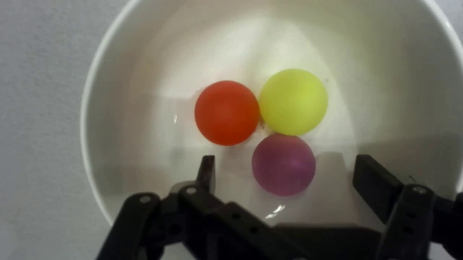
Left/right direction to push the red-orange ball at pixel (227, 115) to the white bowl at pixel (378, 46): right.
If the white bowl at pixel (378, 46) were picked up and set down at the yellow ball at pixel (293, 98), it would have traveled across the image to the left.
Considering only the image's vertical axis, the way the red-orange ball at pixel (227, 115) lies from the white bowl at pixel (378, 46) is down.
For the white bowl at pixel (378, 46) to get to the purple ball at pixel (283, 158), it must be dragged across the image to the left.
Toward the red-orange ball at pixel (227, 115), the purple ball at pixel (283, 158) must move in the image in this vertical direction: up.
